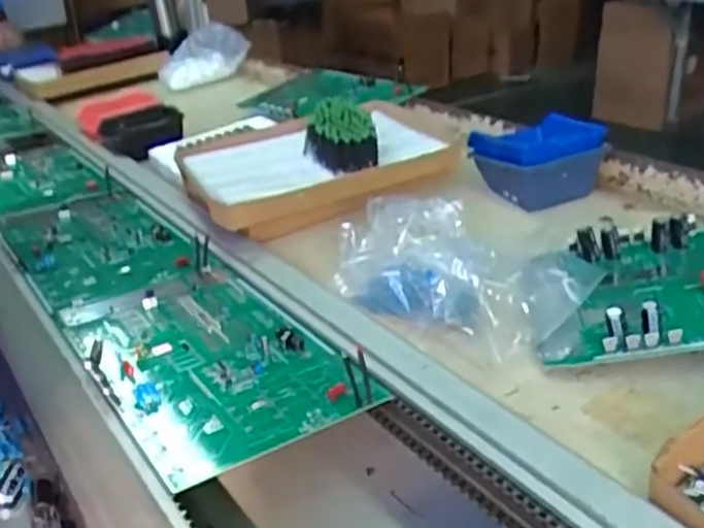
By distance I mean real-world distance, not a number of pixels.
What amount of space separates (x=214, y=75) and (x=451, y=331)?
1310mm

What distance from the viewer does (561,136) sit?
85.3 centimetres

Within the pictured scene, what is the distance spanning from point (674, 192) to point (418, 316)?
0.38 meters

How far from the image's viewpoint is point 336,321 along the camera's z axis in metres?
0.71

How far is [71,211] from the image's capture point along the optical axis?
1054 mm

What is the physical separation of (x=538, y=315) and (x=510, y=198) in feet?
1.04

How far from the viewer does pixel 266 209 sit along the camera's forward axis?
2.840ft

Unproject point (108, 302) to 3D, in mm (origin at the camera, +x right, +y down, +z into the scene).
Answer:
(-250, 40, 773)

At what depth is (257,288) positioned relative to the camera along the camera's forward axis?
2.552 ft

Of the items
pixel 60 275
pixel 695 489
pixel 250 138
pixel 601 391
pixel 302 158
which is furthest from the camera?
pixel 250 138

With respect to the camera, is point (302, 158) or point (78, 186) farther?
point (78, 186)

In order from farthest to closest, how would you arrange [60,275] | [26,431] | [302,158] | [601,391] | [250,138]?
[250,138], [302,158], [60,275], [26,431], [601,391]

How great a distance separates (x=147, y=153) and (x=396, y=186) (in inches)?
21.82

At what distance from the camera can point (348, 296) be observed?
752 millimetres

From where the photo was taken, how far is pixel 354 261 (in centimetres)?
76.1

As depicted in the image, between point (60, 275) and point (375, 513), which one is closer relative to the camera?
point (375, 513)

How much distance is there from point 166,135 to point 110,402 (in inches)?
29.49

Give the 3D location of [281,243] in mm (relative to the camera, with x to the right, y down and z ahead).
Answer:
(-86, -25, 923)

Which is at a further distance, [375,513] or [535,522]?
[375,513]

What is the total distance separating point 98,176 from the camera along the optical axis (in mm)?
1192

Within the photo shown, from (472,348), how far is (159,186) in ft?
2.01

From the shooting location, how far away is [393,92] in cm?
126.3

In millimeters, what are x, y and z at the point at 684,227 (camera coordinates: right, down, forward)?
(314, -35, 709)
